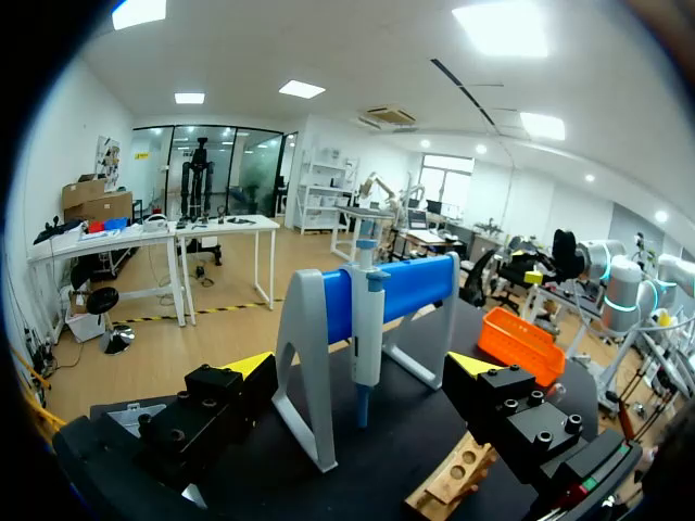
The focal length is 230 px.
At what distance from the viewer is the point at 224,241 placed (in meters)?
3.310

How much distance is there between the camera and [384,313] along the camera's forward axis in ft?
0.858

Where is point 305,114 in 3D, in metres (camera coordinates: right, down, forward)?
(-1.139, -3.344, 3.970)

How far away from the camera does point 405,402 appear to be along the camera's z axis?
38.4cm

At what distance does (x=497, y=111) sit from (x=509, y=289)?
8.318 ft

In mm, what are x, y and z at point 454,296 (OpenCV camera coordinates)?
(166, 43, 380)

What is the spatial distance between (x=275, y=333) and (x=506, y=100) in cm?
342.9

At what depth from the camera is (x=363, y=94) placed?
2.753m

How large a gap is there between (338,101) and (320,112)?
82.8 centimetres

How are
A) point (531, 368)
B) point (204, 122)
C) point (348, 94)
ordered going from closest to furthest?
point (531, 368)
point (348, 94)
point (204, 122)

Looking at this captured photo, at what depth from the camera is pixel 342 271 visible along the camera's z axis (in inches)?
8.54

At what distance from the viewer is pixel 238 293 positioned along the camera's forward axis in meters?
2.016

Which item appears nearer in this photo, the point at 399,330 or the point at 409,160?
the point at 399,330

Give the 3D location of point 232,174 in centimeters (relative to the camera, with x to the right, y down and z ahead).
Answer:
(-298.6, -231.4, 450.9)

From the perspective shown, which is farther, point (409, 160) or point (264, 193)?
point (409, 160)

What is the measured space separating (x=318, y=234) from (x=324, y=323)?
4.536m

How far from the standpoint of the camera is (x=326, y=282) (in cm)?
20.3

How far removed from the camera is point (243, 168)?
4.626 meters

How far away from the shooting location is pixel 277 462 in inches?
8.94

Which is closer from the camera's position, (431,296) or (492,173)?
(431,296)

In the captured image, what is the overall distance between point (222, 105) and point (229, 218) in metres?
3.681

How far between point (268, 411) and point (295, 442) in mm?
72

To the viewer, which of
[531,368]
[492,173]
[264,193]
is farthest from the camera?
[264,193]
